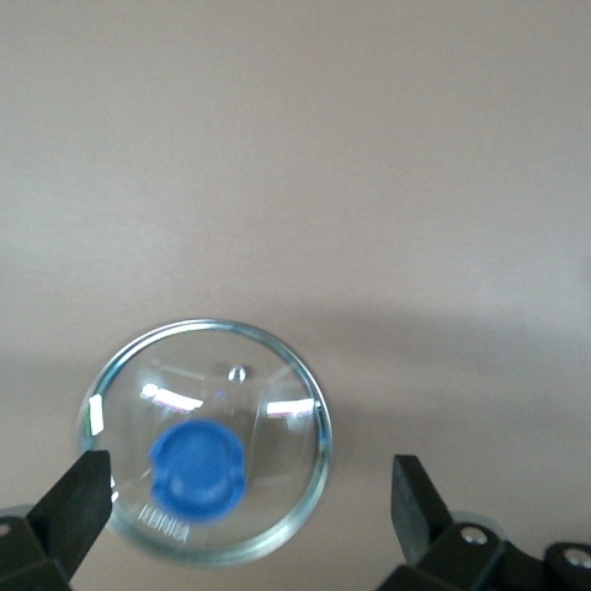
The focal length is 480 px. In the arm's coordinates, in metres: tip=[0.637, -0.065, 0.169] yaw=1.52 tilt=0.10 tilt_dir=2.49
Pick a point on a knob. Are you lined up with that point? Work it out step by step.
Knob: at (198, 468)
Where the gripper would land: (253, 389)
Error right in the image ≈ -0.032 m
Error up in the image ≈ -0.035 m
Image right, in the arm's axes = (cos(yaw), sin(yaw)) = (cos(1.52), sin(1.52)) = (0.051, 0.999)
Image up, in the arm's axes = (-sin(yaw), cos(yaw)) = (-0.999, 0.051)
Move = error right × image right + error up × image up = -0.032 × (0.051, 0.999) + (-0.035) × (-0.999, 0.051) = (0.033, -0.034) m
Target = tip + move = (0.637, -0.065) + (0.033, -0.034) = (0.670, -0.099) m
Distance to move = √(0.033² + (-0.034)²) = 0.047 m
Lined up (within 0.02 m)? 0.047 ≥ 0.02, so no
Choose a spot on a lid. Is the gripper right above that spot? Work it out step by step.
Lid: at (266, 382)
Where the gripper would land: (253, 389)
Error right in the image ≈ 0.010 m
Error up in the image ≈ 0.005 m
Image right, in the arm's axes = (cos(yaw), sin(yaw)) = (cos(1.52), sin(1.52)) = (0.051, 0.999)
Image up, in the arm's axes = (-sin(yaw), cos(yaw)) = (-0.999, 0.051)
Move = error right × image right + error up × image up = 0.010 × (0.051, 0.999) + 0.005 × (-0.999, 0.051) = (-0.004, 0.010) m
Target = tip + move = (0.637, -0.065) + (-0.004, 0.010) = (0.633, -0.055) m
Distance to move = √((-0.004)² + 0.010²) = 0.011 m
Lined up (within 0.02 m)? 0.011 < 0.02, so yes
